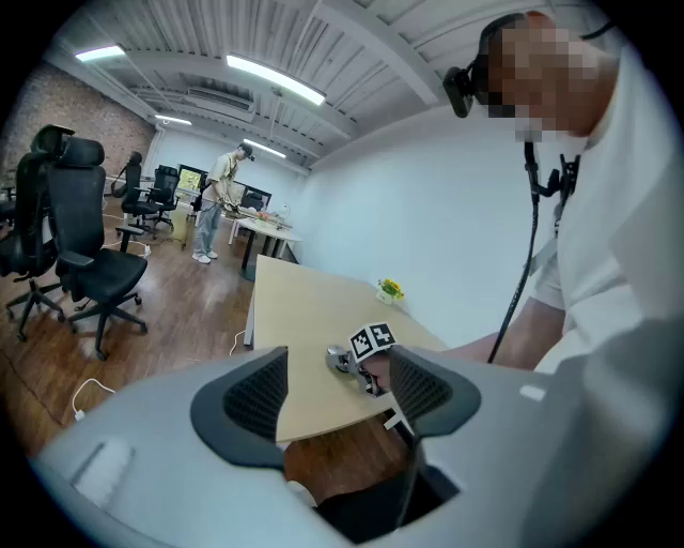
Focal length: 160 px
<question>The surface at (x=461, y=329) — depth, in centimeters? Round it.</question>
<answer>79 cm</answer>
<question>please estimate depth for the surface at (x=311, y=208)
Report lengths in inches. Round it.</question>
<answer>150 in</answer>
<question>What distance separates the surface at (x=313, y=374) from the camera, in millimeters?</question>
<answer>380 mm</answer>
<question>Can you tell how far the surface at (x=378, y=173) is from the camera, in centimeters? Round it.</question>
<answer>182 cm</answer>
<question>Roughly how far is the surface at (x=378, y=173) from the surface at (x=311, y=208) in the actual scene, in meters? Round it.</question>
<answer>2.35 m</answer>
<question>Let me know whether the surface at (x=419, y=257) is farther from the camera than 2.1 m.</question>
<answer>No</answer>
